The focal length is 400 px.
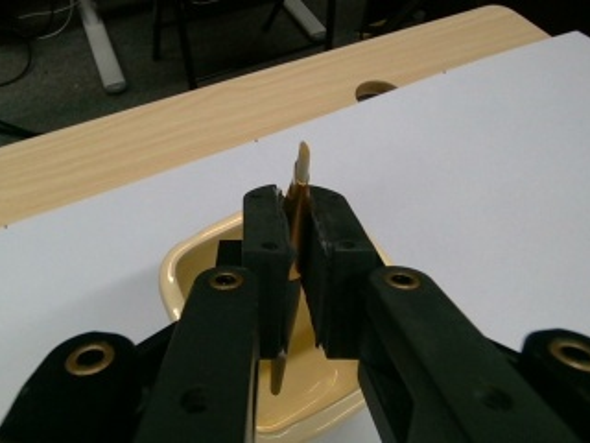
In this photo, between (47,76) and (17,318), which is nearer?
(17,318)

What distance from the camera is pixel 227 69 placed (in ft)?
4.353

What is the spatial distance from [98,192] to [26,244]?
7.0 cm

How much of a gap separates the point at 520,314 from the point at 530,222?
0.078 metres

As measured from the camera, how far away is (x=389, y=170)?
32.6 cm

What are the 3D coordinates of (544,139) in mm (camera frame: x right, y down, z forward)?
(215, -71, 361)

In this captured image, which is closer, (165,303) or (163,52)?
(165,303)

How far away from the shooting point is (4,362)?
225 mm

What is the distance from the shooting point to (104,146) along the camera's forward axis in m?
0.342

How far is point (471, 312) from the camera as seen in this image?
0.270m

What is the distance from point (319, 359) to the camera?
0.239m

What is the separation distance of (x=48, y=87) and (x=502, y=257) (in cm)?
142.0

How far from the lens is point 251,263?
0.082 m

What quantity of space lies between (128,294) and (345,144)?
20.4 cm

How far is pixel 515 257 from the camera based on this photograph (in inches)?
11.63

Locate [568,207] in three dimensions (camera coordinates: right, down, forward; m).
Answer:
(0.211, -0.011, 0.324)

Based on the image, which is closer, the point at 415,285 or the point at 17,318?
the point at 415,285
